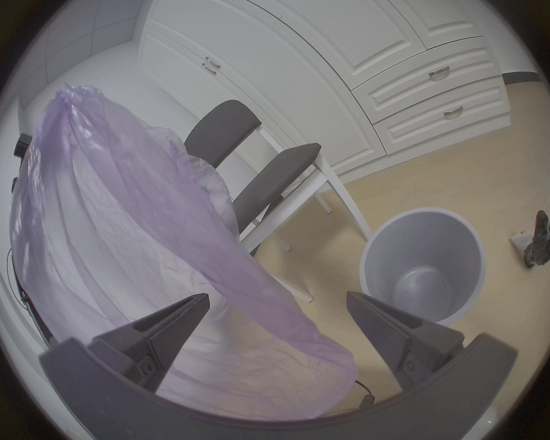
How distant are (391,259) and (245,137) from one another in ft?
2.29

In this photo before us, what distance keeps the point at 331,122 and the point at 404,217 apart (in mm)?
602

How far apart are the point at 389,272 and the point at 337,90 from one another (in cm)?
72.2

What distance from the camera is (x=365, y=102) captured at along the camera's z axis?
0.48 metres

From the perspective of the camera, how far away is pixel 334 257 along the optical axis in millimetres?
610

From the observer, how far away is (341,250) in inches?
24.00

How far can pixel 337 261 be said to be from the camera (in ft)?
1.93

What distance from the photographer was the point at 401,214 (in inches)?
10.00

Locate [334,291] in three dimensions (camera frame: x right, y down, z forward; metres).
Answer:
(0.225, 0.270, 0.506)

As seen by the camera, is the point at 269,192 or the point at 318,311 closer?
the point at 269,192

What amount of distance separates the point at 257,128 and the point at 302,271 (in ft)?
2.30

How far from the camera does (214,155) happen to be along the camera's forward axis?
60.1cm

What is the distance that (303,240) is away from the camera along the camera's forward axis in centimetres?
85.1

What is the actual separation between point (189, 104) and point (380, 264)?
1321mm

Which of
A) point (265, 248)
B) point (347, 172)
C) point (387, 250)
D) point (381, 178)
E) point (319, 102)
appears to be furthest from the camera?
point (265, 248)

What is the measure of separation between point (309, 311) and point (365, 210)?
0.51m

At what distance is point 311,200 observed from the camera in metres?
1.07

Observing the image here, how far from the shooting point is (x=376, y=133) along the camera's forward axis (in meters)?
0.57

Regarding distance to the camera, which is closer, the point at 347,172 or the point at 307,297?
the point at 307,297

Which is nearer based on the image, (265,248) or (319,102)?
(319,102)

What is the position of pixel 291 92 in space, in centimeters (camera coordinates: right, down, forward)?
(7.9, -60.4, 57.5)

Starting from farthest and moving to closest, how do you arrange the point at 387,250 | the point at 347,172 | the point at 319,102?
the point at 347,172, the point at 319,102, the point at 387,250

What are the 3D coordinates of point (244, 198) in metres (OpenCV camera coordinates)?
(-0.100, -0.073, 0.488)
